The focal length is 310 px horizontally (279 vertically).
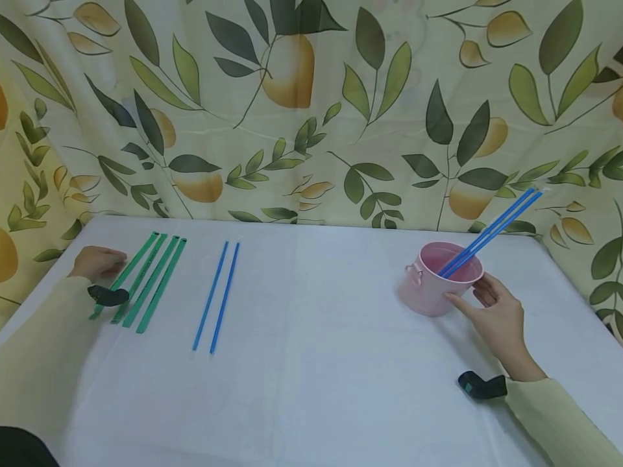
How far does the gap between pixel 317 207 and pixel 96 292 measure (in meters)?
0.445

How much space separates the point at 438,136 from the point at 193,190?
469mm

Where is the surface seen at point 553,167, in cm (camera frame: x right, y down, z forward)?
(43.0, -13.1, 62.1)

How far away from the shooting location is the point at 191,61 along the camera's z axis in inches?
17.26

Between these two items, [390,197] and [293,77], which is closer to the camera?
[293,77]

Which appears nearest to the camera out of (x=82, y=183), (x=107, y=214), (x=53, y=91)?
(x=53, y=91)

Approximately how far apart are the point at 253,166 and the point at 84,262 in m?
0.345

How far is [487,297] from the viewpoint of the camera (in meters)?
0.514

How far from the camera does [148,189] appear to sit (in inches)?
24.28

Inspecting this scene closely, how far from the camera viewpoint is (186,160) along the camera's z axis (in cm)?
56.9

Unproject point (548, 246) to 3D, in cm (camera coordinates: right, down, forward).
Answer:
(48.0, 2.9, 70.9)

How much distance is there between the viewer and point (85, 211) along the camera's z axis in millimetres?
668

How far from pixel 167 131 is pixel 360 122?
0.331m

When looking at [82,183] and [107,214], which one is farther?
[107,214]

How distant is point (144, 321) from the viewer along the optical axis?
19.32 inches

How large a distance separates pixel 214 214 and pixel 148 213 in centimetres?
15.8

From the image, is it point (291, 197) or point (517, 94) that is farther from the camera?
point (291, 197)

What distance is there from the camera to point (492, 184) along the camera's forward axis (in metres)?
0.644

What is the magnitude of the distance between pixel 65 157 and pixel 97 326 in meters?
0.377

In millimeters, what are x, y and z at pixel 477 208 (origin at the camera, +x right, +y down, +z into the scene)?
(335, -57, 685)

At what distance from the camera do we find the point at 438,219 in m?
0.709

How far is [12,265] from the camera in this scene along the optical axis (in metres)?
0.495

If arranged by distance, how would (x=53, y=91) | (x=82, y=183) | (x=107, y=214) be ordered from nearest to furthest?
(x=53, y=91)
(x=82, y=183)
(x=107, y=214)
